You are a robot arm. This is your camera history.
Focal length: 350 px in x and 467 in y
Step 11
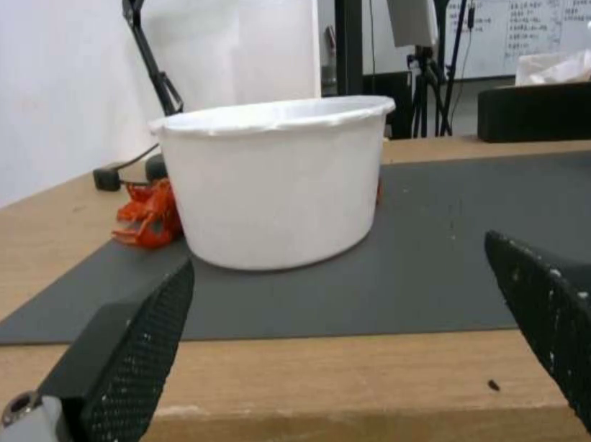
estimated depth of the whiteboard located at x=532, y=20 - 90 in
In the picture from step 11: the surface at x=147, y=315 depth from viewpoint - 4 in
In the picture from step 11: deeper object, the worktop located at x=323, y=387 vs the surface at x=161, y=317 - the worktop located at x=323, y=387
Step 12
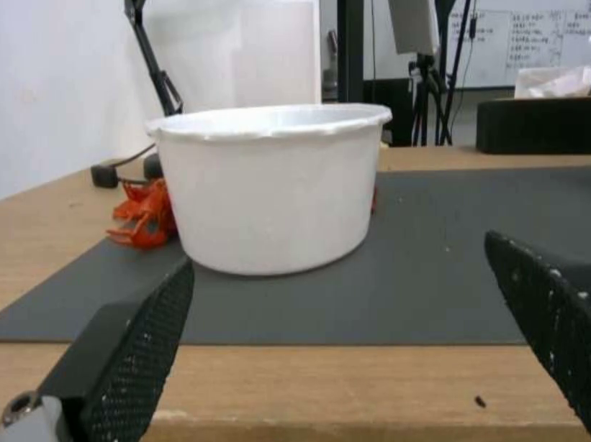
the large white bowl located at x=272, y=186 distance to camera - 10 in
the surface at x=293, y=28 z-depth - 27 in
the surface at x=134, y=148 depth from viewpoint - 32 in
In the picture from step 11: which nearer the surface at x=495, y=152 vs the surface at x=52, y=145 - the surface at x=495, y=152
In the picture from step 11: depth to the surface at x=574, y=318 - 3 in
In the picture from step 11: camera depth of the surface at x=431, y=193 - 16 in
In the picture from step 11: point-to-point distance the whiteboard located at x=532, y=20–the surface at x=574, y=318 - 113 in
